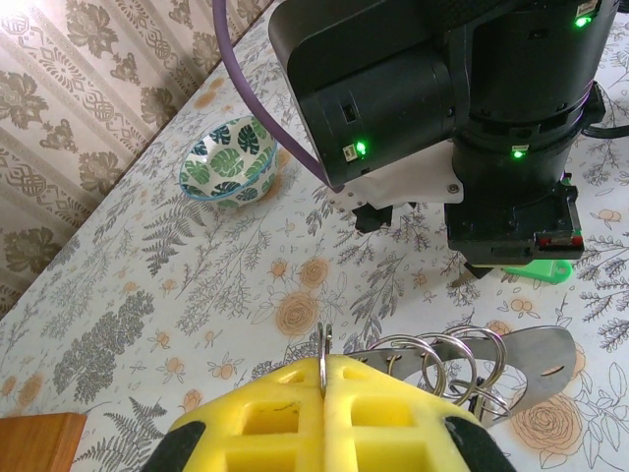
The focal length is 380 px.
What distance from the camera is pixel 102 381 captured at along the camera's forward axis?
37.6cm

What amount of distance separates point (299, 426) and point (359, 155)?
103mm

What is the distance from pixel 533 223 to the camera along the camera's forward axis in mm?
196

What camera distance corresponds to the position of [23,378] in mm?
419

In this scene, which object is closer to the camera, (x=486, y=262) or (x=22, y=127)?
(x=486, y=262)

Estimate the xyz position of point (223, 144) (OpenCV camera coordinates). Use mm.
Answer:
(-113, -111, 460)

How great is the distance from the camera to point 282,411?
0.072 meters

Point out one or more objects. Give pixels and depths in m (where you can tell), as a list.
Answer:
- green key (536,270): 0.276 m
- keyring (447,357)

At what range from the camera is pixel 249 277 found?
15.01 inches

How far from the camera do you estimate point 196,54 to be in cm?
65.5

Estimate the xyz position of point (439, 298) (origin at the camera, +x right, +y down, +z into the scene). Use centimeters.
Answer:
(9.6, 4.8, 30.0)

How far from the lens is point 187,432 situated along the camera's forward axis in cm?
6.2

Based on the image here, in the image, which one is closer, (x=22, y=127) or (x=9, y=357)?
(x=9, y=357)

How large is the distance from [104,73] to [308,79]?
1.793 feet

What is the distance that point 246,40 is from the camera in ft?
2.262

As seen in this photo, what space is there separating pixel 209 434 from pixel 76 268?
526 millimetres

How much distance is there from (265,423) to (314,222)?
321 mm

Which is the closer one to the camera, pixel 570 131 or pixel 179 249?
pixel 570 131
